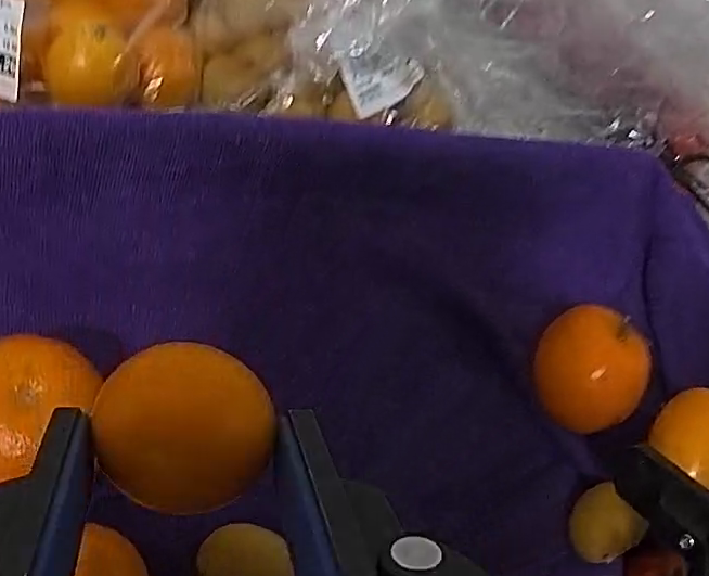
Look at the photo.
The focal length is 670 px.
- the purple cloth @ x=303, y=243 camera depth (centimetres): 22.4
- line length the point at x=31, y=173 to the purple cloth @ x=303, y=243 (centimetres): 9.1
- spatial distance the point at x=305, y=27 to the point at x=504, y=463 (centimetres): 16.4
- the point at x=31, y=173 depth value (centimetres): 17.6
